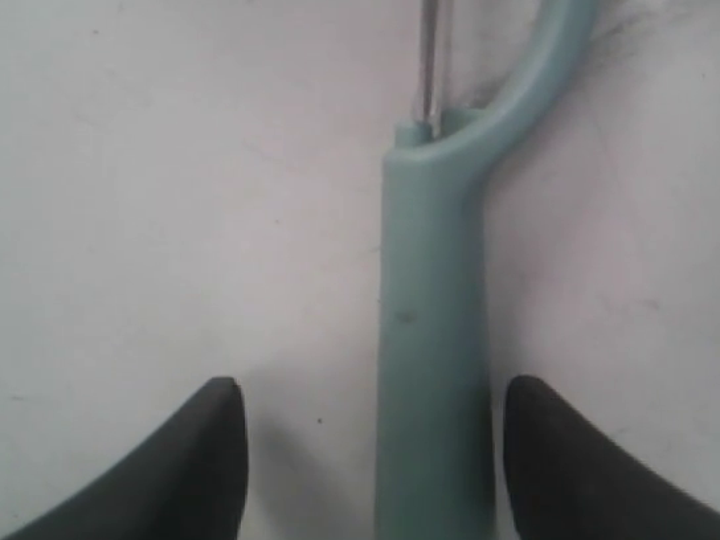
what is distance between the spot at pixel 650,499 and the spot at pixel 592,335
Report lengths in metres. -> 0.055
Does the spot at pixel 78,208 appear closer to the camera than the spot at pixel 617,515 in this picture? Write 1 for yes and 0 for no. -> 0
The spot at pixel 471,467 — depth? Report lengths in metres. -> 0.116
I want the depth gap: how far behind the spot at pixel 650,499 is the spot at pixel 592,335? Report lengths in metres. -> 0.052
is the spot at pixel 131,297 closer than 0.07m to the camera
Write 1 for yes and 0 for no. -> 0
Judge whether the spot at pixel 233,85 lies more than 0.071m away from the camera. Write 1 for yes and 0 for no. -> 1
